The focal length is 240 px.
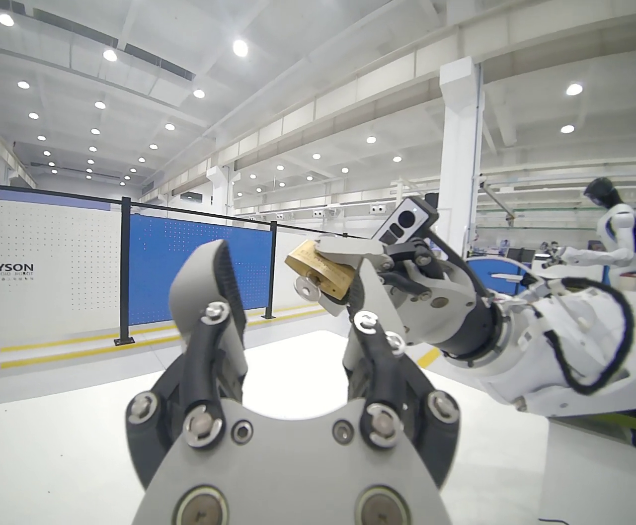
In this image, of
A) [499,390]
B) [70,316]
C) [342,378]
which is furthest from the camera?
[70,316]

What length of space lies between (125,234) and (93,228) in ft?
0.683

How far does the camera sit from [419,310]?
17.4 centimetres

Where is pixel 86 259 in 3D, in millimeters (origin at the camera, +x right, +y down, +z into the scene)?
(-1561, -40, 1653)

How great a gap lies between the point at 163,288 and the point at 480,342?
2288 millimetres

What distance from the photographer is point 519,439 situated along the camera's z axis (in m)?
0.354

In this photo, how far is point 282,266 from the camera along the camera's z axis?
2.945 meters

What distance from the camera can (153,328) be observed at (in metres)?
2.012

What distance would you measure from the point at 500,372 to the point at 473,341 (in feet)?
0.112

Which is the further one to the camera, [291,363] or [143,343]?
[143,343]

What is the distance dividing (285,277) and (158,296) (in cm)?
141.9

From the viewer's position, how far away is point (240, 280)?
8.385 ft

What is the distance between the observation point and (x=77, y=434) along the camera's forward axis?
308 mm

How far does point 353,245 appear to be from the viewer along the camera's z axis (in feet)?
0.548

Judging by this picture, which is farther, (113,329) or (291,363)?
(113,329)

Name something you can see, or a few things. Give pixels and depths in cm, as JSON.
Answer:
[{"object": "key", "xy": [307, 289], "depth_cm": 16.3}]

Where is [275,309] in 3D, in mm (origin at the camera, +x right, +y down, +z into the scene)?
(-314, 545, 2936)

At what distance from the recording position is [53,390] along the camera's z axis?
1169 mm
